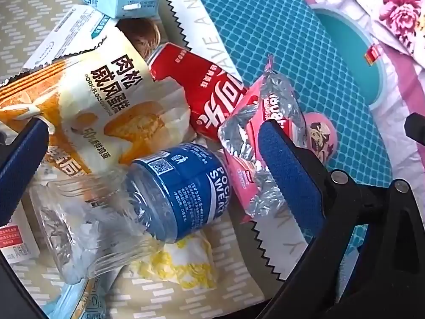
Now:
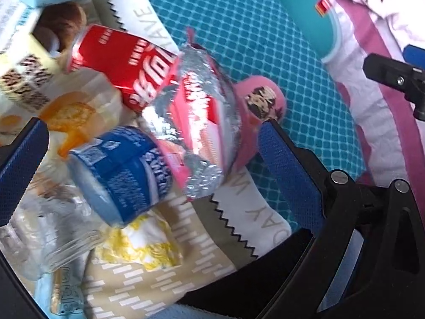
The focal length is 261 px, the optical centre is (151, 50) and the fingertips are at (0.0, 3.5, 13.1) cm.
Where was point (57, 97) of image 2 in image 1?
[136, 104]
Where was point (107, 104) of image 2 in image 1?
[177, 120]
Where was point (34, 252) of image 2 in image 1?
[74, 257]
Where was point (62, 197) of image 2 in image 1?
[111, 206]
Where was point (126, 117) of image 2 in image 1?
[188, 137]
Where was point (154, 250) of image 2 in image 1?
[195, 269]
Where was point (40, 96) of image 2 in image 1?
[123, 99]
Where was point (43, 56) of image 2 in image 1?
[137, 59]
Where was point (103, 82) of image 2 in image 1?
[181, 96]
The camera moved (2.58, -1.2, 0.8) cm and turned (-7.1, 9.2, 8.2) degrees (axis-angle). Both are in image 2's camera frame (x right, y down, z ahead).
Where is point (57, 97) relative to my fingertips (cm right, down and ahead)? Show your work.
Same point in image 1: (136, 104)
Lens distortion: too large to triangulate
Depth by eye ≈ 14.7 cm
Right of the camera ≈ -5.6 cm
Down from the camera ≈ 2.8 cm
Offset = (right, down, depth) - fingertips = (-5.6, 2.8, 14.7) - (0.0, 3.5, 13.1) = (-5.6, -0.7, 1.6) cm
Between the fingers? no
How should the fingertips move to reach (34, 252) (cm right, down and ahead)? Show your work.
Same point in image 1: (74, 257)
Lens distortion: too large to triangulate
Depth by eye ≈ 15.2 cm
Right of the camera ≈ -9.8 cm
Down from the camera ≈ 16.8 cm
Offset = (right, down, depth) - fingertips = (-9.8, 16.8, 15.2) - (0.0, 3.5, 13.1) = (-9.8, 13.3, 2.1) cm
Between the fingers? no
